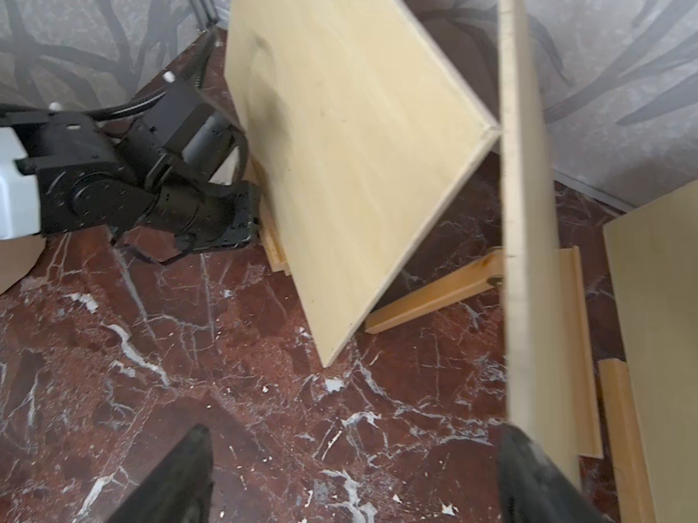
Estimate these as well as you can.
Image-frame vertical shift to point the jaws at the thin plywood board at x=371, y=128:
up
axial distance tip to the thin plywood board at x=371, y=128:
8.3 inches
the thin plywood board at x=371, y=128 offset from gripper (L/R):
0.4 inches right
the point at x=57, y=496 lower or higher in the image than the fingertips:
lower
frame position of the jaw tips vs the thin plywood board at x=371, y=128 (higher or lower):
lower
